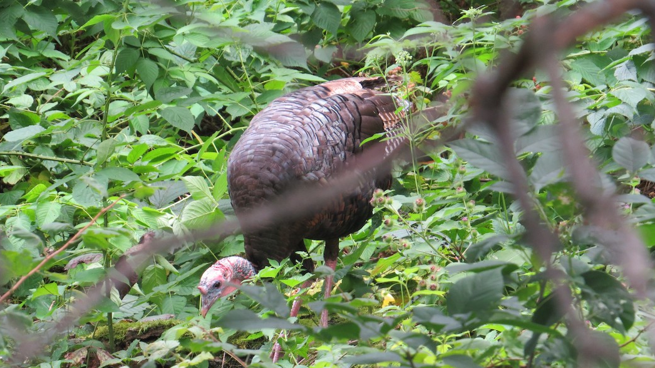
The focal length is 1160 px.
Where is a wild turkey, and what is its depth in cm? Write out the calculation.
Pixel: (302, 164)
Edges: (205, 315), (369, 78)
Apparent size = √((369 − 205)² + (315 − 78)²) = 288 px
Physical size ≈ 69.0 cm
Distance = focal length × physical size / apparent size = 1160 × 69.0 / 288 = 277.9 cm
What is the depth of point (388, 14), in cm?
339.7
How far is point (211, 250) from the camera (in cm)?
308.7
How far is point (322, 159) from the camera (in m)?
2.736
